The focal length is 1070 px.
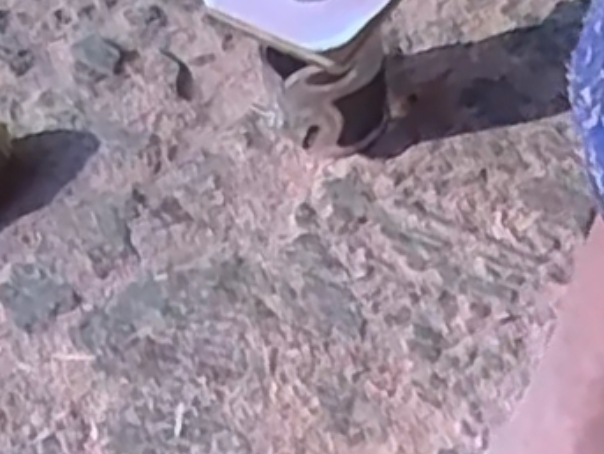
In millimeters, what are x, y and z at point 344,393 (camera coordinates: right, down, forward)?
(22, 84, 552)

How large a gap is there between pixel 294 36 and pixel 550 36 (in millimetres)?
221

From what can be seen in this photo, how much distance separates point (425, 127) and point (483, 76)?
2.23 inches

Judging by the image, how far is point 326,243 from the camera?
1.966ft

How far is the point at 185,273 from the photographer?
1.931 ft

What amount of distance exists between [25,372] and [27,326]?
0.085 ft

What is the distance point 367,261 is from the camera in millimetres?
593

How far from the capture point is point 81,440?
0.541 metres

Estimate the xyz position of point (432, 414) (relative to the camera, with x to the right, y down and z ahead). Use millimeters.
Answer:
(67, 95, 548)

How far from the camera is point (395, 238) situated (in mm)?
600

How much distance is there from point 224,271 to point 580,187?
0.211 m

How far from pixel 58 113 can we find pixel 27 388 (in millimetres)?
178

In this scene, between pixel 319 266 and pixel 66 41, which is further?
pixel 66 41

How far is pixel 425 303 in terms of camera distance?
1.904ft

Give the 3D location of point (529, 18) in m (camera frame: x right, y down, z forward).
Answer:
(0.148, -0.136, 0.680)

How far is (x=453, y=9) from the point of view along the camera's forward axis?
68.6 centimetres

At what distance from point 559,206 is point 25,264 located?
0.988 feet

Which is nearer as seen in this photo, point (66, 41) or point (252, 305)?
point (252, 305)

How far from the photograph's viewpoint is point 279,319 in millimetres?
574

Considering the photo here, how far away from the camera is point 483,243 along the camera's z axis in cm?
59.8
